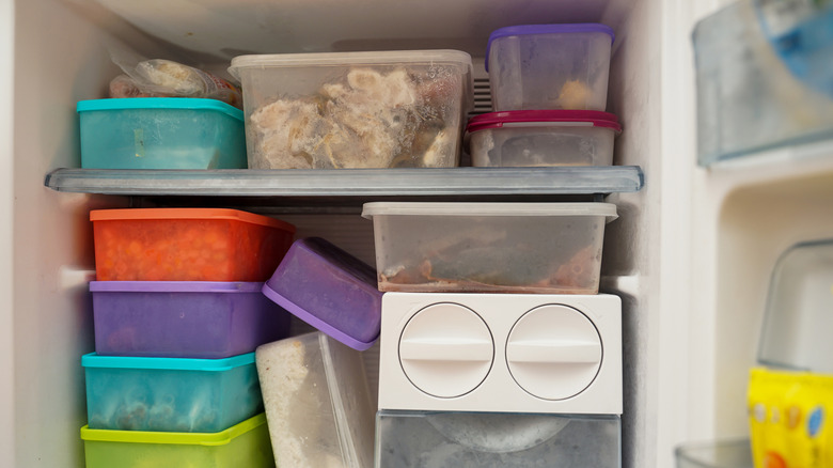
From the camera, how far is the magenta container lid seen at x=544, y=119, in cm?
65.3cm
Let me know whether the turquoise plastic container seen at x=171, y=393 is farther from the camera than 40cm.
yep
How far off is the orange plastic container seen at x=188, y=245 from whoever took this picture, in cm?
68.6cm
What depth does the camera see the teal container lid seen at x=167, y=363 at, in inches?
26.5in
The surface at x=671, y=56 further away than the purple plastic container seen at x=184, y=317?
nope
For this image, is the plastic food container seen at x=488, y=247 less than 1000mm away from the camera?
yep
